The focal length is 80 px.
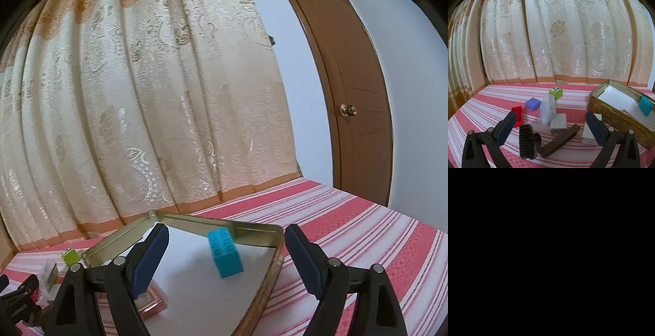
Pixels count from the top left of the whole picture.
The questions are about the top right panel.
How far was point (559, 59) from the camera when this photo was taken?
37.5 cm

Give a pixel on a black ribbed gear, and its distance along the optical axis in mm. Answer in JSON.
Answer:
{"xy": [527, 141], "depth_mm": 111}

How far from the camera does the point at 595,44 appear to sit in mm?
296

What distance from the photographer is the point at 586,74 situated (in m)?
0.365

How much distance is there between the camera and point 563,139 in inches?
5.06

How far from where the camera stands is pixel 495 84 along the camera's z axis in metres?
0.482

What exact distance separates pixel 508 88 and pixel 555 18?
41.6 cm

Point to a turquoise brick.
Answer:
(645, 106)

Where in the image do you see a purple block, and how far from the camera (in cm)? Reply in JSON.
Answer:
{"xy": [532, 104], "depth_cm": 24.8}

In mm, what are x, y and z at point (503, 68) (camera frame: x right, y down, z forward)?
(-273, -94, 413)

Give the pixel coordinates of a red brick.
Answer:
(518, 116)

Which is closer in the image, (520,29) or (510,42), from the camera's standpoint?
(520,29)

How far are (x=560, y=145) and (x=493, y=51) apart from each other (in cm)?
52.5

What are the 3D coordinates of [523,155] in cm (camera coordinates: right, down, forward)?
(-4.4, 11.3, 8.9)

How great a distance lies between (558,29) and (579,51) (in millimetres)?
134

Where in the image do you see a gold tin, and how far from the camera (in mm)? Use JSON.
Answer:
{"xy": [614, 118], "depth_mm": 147}

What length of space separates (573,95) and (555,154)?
0.227 meters

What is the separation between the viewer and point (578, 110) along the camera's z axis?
232 mm

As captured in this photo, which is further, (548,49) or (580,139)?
(548,49)

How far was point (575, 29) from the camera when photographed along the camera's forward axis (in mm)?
270

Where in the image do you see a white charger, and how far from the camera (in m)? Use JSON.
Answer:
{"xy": [558, 124], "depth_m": 0.170}

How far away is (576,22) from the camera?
255mm

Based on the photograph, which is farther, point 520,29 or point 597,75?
point 597,75
